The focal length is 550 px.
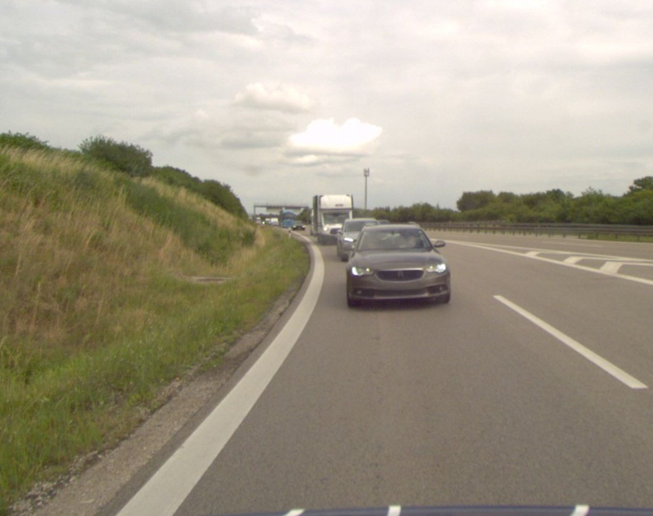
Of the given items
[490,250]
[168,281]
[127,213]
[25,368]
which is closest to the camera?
[25,368]

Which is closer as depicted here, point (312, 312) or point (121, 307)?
point (312, 312)

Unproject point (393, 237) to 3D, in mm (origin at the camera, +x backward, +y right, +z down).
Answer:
(-11384, 1493, -425)

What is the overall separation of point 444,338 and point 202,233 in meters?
20.5

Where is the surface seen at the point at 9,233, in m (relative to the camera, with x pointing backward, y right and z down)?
(-13.05, -6.73, -0.57)

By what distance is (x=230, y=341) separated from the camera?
8.54 m

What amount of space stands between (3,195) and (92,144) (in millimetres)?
51907

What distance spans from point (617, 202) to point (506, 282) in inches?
2285

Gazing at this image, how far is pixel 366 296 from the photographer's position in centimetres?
931

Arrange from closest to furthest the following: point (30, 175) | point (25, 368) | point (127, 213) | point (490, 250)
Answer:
1. point (25, 368)
2. point (30, 175)
3. point (127, 213)
4. point (490, 250)

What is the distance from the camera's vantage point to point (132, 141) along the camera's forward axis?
6563 cm

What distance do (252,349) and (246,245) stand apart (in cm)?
2692

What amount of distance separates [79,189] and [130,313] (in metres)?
8.81

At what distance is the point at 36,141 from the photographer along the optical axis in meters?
37.4

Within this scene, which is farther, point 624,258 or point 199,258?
point 199,258

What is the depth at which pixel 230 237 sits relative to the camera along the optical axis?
1113 inches

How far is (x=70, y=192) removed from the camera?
1954cm

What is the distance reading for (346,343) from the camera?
7.66 m

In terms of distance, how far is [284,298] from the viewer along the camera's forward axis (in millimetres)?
12956

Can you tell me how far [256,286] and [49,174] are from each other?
10059 mm

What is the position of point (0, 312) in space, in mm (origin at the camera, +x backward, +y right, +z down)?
(-9647, -5064, 829)

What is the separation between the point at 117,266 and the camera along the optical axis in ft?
48.1

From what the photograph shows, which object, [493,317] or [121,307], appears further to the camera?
[121,307]
